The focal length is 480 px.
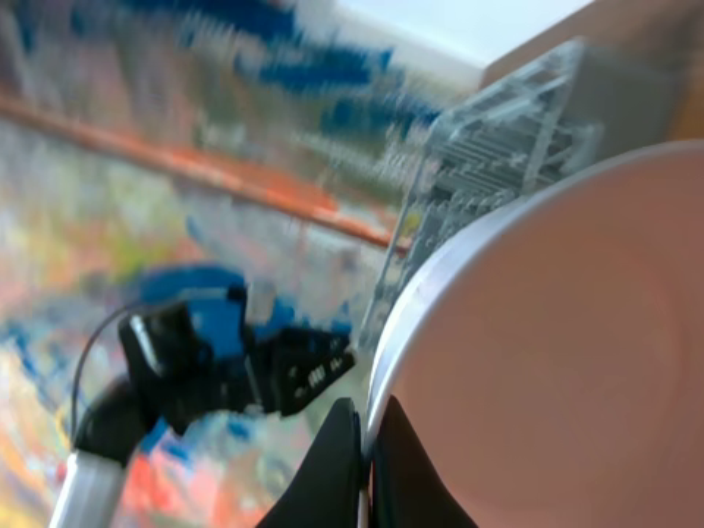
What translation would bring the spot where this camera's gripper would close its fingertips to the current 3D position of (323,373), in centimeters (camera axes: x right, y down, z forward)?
(-2.8, 7.1, 36.8)

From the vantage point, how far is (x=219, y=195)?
103.6 centimetres

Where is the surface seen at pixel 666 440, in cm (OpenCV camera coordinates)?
(9.7, 5.5, 14.5)

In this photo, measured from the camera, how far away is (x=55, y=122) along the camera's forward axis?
0.984 meters

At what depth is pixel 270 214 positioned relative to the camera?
105.2 centimetres

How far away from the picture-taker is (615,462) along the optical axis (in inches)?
5.81

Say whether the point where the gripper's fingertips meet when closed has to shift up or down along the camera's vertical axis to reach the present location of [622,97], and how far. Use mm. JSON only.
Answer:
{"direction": "up", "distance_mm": 182}

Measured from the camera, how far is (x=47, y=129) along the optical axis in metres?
0.986

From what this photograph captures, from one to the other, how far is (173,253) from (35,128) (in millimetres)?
374

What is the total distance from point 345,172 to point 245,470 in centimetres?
74.7

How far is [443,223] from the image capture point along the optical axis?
872 millimetres

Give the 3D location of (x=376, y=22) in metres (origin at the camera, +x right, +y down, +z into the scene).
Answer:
(0.051, -0.507, 0.993)

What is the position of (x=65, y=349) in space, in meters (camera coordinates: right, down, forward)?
(-0.643, 0.192, 1.068)

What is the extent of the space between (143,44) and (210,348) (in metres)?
0.769

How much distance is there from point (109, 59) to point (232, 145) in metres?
0.296

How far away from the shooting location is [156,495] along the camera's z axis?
1143 millimetres

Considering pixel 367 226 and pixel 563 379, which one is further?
pixel 367 226

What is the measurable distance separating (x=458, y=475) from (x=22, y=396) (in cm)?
123.8

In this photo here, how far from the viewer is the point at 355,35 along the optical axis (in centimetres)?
99.4

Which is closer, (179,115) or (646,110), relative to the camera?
(646,110)

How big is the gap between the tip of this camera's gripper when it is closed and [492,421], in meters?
0.063

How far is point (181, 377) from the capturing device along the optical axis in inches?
18.69

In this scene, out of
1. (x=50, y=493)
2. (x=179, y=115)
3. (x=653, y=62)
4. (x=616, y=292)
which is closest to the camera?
(x=616, y=292)

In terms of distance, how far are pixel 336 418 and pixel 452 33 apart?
3.205ft

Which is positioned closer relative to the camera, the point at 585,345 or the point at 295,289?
the point at 585,345

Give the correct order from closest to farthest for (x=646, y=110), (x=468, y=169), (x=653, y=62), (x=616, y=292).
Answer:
(x=616, y=292) → (x=646, y=110) → (x=653, y=62) → (x=468, y=169)

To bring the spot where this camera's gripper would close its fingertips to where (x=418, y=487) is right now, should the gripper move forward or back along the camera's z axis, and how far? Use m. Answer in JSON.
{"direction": "back", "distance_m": 0.035}
